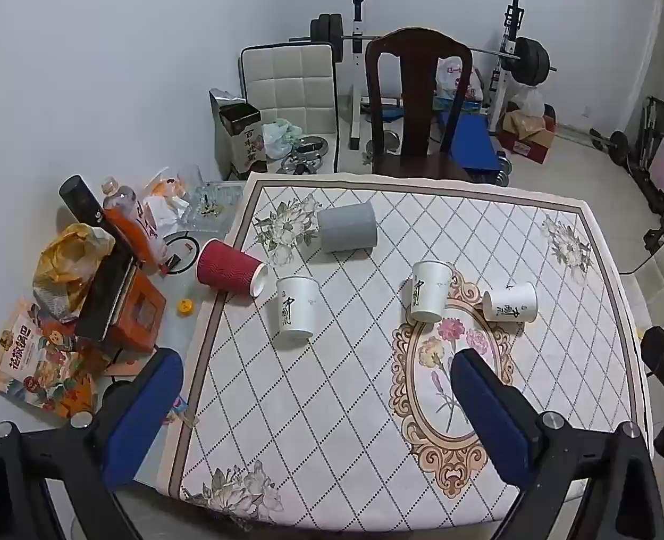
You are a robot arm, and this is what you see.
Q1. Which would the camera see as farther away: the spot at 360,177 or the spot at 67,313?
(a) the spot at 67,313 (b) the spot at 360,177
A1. b

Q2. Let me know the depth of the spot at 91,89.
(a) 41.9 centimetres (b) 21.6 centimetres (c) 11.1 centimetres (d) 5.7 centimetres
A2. a

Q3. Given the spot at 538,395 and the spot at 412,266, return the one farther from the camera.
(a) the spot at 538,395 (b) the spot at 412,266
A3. b

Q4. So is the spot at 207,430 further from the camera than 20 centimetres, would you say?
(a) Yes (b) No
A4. a

